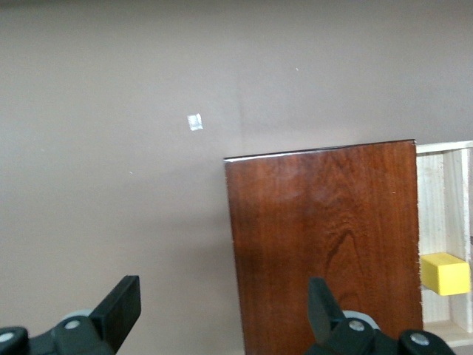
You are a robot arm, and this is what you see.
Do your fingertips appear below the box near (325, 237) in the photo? yes
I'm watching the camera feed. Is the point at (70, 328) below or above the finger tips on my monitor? below
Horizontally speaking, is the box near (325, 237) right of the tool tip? yes
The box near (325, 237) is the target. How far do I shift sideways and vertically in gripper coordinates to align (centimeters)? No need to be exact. right by 13 and down by 3
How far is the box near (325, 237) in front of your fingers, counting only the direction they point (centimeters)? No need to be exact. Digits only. 22
